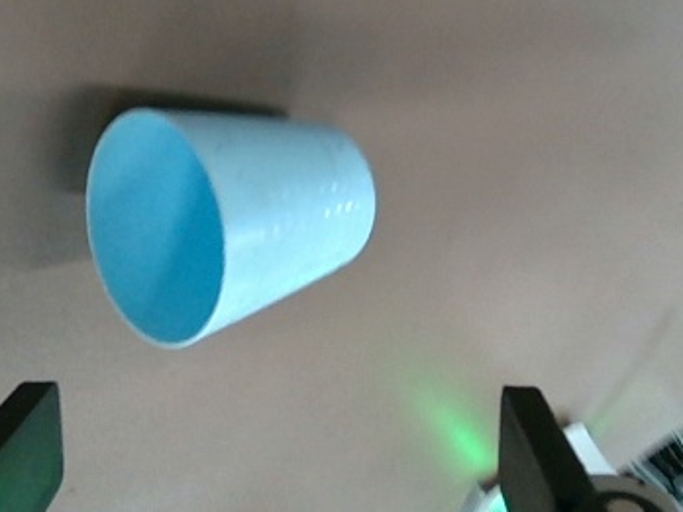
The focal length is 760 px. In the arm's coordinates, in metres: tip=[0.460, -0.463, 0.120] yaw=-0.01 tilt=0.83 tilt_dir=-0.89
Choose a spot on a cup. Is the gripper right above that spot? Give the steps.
Cup: at (228, 222)
Spot straight below the gripper: (63, 134)
Error right in the picture ≈ 0.025 m
Error up in the picture ≈ -0.006 m
Picture right, in the arm's axes = (cos(yaw), sin(yaw)) = (cos(-0.01), sin(-0.01)) = (1.000, -0.010)
Picture up, in the arm's axes = (-sin(yaw), cos(yaw)) = (0.010, 1.000)
Move = error right × picture right + error up × picture up = 0.025 × (1.000, -0.010) + (-0.006) × (0.010, 1.000) = (0.025, -0.006) m
Target = tip + move = (0.460, -0.463) + (0.025, -0.006) = (0.485, -0.469) m
Distance to move = √(0.025² + (-0.006)²) = 0.026 m
Lined up (within 0.02 m)? 0.026 ≥ 0.02, so no
